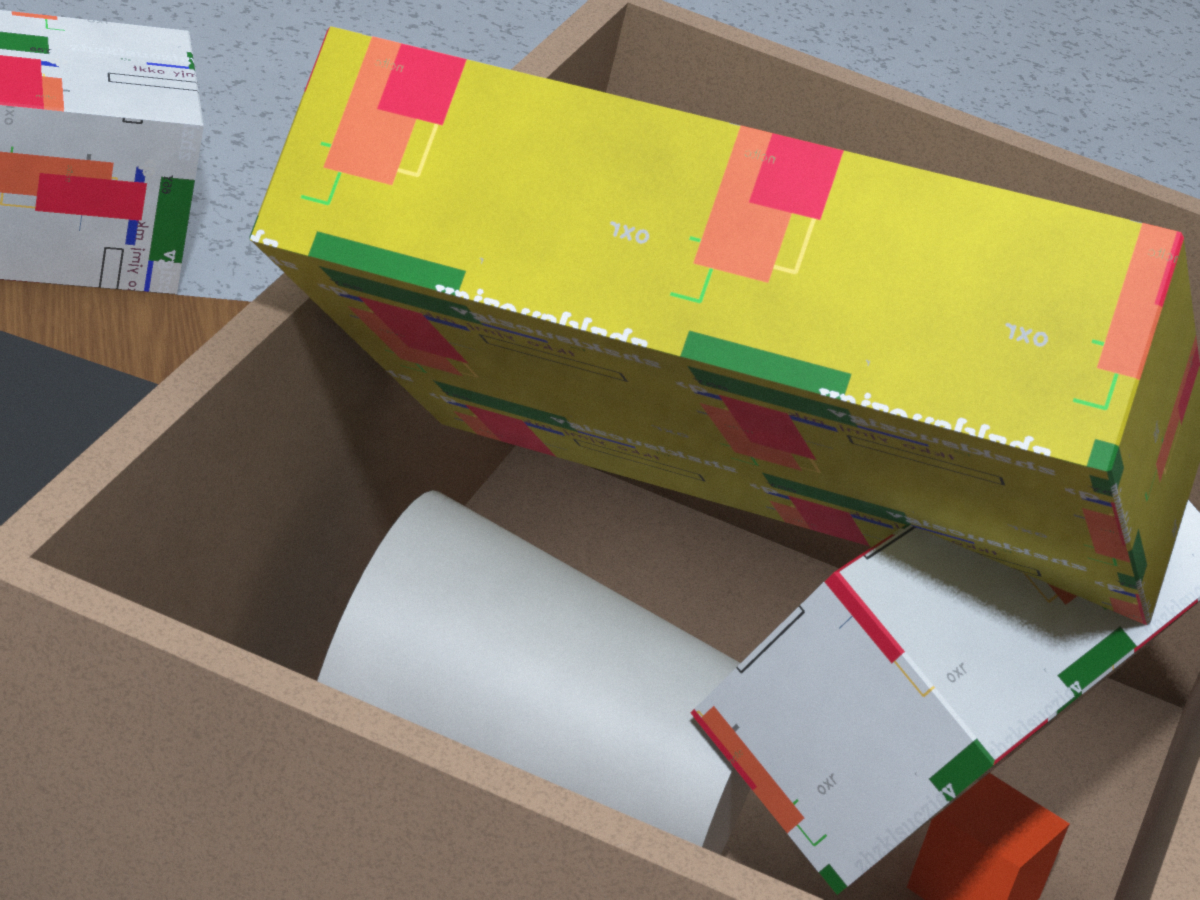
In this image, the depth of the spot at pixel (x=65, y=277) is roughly 1009 millimeters.
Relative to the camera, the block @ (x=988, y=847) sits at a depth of 814 millimeters.
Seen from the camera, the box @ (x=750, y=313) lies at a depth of 631 millimeters.
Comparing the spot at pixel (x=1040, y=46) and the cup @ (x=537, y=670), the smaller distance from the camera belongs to the cup @ (x=537, y=670).
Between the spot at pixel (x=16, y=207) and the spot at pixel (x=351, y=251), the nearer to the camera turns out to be the spot at pixel (x=351, y=251).
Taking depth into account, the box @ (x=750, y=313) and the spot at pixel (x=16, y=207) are 431 millimeters apart.
